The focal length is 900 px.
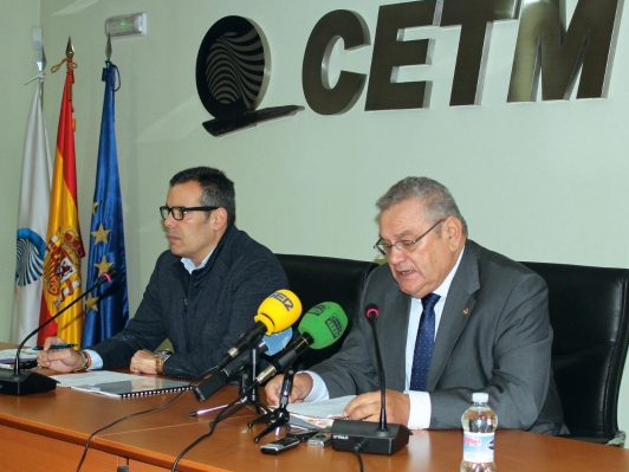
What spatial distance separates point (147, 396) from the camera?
2436 millimetres

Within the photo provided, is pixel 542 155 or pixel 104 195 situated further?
pixel 104 195

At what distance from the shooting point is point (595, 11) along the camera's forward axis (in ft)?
10.2

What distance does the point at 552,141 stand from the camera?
3.25 m

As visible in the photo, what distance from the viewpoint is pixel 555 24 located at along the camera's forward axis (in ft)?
10.5

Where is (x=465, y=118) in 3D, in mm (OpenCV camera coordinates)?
(583, -453, 3481)

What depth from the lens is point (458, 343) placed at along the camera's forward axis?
7.93 feet

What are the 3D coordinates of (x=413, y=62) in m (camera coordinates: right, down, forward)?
(0.39, -0.69, 3.59)

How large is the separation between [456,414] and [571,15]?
1.74 meters

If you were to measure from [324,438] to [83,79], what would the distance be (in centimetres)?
362

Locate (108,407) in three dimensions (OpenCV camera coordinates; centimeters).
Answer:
(-52, 44, 228)

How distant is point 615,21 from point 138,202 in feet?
8.62

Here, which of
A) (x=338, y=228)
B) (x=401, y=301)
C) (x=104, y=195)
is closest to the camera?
(x=401, y=301)

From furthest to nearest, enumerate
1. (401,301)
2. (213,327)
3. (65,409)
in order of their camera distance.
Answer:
1. (213,327)
2. (401,301)
3. (65,409)

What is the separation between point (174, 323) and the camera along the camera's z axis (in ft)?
10.8

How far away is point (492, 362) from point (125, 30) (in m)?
3.14

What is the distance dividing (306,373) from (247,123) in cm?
197

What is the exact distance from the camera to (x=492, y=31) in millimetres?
3407

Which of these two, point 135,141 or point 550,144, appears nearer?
point 550,144

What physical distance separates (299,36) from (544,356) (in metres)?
2.26

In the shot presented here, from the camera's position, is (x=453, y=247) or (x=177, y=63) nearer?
(x=453, y=247)

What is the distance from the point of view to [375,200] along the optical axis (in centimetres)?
376

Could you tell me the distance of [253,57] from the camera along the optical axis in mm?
4193
